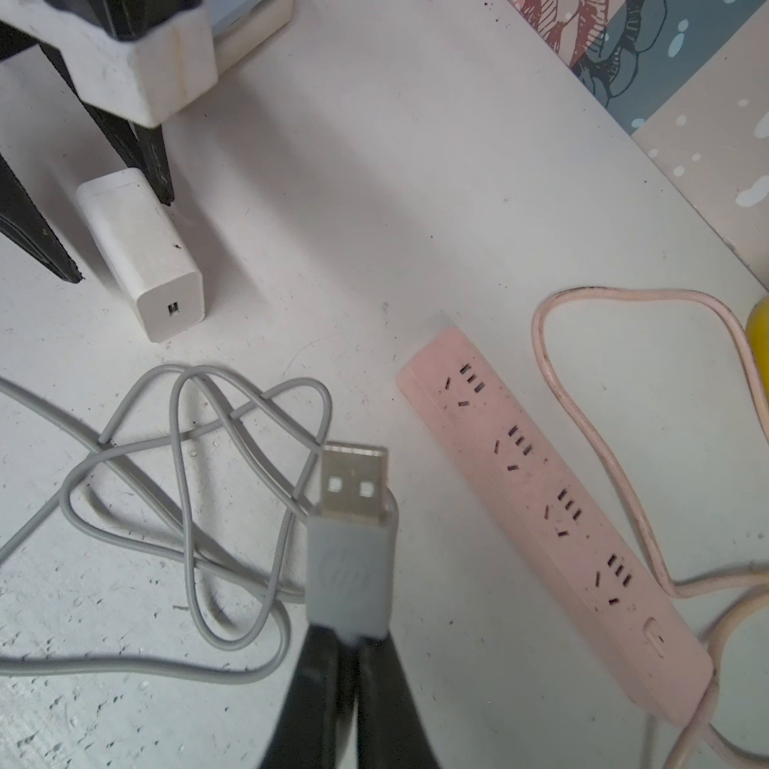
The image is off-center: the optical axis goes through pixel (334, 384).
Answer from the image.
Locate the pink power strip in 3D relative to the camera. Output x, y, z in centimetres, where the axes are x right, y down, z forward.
(14.4, 10.8, 23.1)
